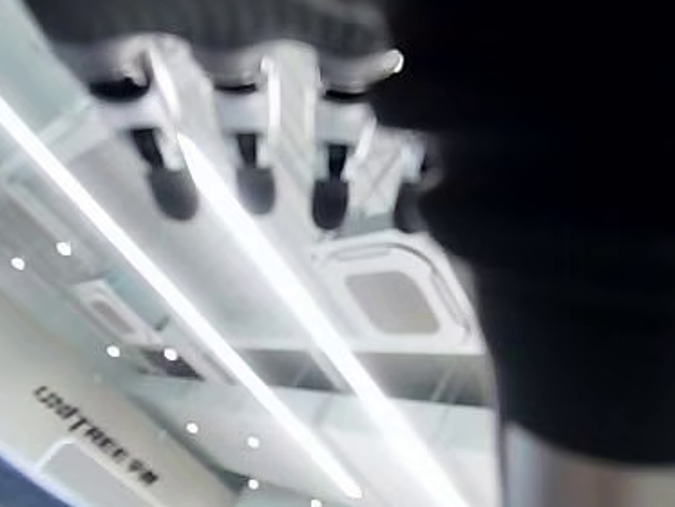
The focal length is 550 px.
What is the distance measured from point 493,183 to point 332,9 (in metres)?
0.03

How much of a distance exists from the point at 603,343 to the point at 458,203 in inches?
0.65

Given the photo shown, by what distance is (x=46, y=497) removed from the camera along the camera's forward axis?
0.09 metres

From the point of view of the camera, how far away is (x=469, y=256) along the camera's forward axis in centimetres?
4.9

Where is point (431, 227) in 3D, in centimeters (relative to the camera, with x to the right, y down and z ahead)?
(0.9, -0.2, 5.1)

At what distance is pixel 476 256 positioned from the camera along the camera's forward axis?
0.160ft

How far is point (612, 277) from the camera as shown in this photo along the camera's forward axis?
43 mm

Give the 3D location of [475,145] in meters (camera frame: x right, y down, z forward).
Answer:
(0.011, -0.009, 0.047)

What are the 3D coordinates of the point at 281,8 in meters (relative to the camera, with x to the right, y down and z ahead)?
(-0.006, -0.024, 0.059)

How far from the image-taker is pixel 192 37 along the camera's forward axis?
0.220 feet

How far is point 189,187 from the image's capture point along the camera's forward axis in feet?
0.43

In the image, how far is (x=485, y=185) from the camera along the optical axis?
47 millimetres

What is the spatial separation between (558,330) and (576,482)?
0.045 feet

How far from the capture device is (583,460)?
0.04 m

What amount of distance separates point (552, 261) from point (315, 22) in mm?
36

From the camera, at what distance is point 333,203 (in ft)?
0.43

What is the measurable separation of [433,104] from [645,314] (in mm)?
24
